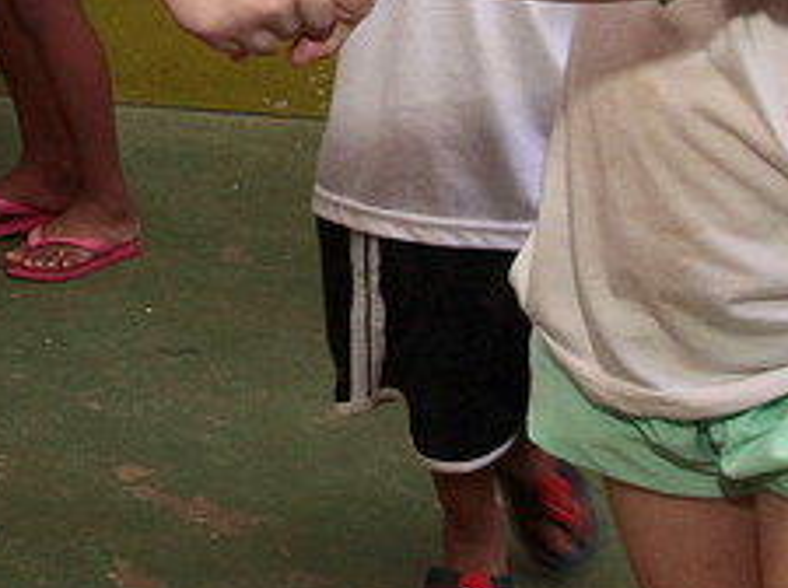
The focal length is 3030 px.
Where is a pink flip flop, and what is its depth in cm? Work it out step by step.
Pixel: (75, 271)
Edges: (8, 264), (138, 250)
Size in pixels = √((138 - 8)² + (264 - 250)²) = 131 px
Real size ≈ 12.9 cm
Depth = focal length · real size / size in pixels = 3030 · 12.9 / 131 = 298.4 cm
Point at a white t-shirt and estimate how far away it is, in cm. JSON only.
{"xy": [782, 75], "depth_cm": 154.9}
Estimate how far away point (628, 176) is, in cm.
161.3
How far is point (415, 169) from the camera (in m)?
2.100
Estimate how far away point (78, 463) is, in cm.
247.3
